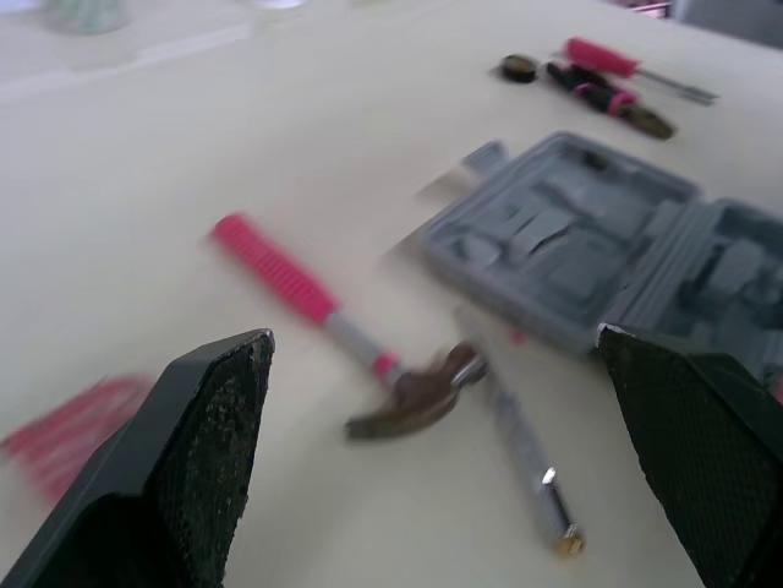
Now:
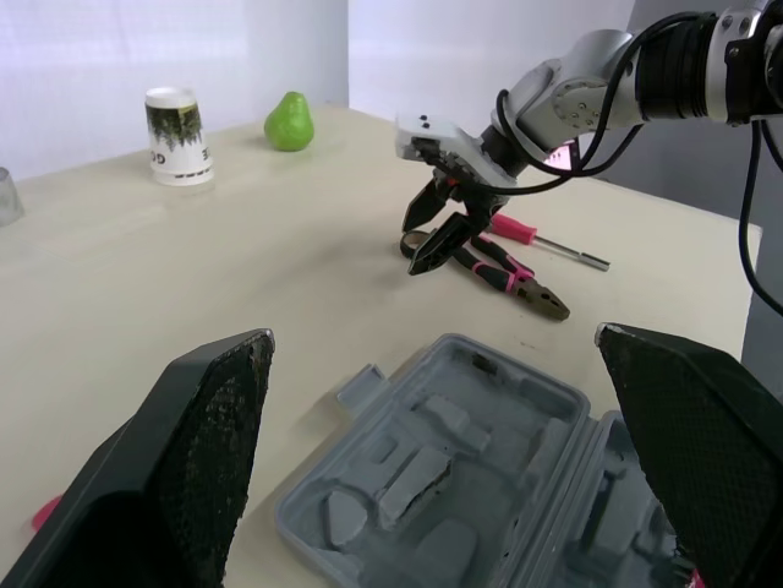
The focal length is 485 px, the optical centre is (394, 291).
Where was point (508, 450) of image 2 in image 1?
[622, 222]
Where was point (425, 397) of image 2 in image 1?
[540, 180]
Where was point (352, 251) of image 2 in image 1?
[452, 70]
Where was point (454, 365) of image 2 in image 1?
[565, 160]
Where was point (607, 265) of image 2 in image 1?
[713, 99]
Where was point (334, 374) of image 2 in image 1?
[450, 160]
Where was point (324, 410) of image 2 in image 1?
[445, 185]
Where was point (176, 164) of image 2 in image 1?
out of view
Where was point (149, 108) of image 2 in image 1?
out of view
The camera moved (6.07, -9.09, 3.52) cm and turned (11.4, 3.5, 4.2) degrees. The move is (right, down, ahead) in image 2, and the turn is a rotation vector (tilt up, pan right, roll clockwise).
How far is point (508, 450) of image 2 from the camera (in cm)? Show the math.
Match in image 1: (622, 222)
Lens distortion: small
Without the rotation = (622, 222) rotated by (-11.4, -3.5, -4.2) degrees = (582, 305)
Parallax in y = 305 − 450 = -145 px
Pixels from centre = 305 − 291 = 14 px
Depth = (focal length × move down − pixels from centre × move ahead) / parallax = (485 × (-9.09) − 14 × 3.52) / (-145) = (-4408.65 − 49.28) / (-145) = -4457.93 / (-145) = 30.7 cm
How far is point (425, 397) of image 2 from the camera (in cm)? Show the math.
Match in image 1: (540, 180)
Lens distortion: small
Without the rotation = (540, 180) rotated by (-11.4, -3.5, -4.2) degrees = (500, 270)
Parallax in y = 270 − 397 = -127 px
Pixels from centre = 270 − 291 = -21 px
Depth = (focal length × move down − pixels from centre × move ahead) / parallax = (485 × (-9.09) − (-21) × 3.52) / (-127) = (-4408.65 − (-73.92)) / (-127) = -4334.73 / (-127) = 34.1 cm
